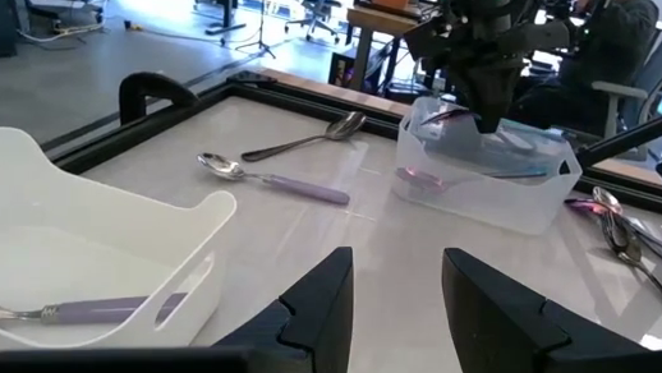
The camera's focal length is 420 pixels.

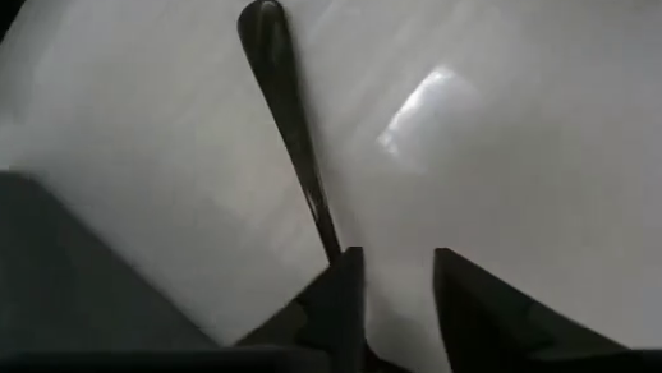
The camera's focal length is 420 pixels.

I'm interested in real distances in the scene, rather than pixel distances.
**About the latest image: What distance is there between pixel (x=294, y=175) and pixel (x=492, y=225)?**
From pixel (x=294, y=175) to pixel (x=492, y=225) it is 7.8 cm.

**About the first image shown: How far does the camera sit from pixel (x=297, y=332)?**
From where the picture was taken, pixel (x=297, y=332) is about 6.3 cm away.

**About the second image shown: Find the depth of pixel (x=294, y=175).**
The camera is separated from pixel (x=294, y=175) by 16.7 cm.

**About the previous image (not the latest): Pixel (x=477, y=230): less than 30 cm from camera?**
no

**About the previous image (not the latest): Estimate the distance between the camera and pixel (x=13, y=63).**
Pixel (x=13, y=63) is at a depth of 261.3 cm.

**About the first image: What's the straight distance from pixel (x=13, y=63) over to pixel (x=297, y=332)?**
The distance of pixel (x=13, y=63) from pixel (x=297, y=332) is about 326.5 cm.

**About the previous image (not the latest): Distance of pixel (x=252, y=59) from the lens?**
The z-distance from the camera to pixel (x=252, y=59) is 343.1 cm.

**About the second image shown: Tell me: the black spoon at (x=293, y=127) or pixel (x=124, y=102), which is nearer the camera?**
Between the black spoon at (x=293, y=127) and pixel (x=124, y=102), the one closer to the camera is the black spoon at (x=293, y=127).

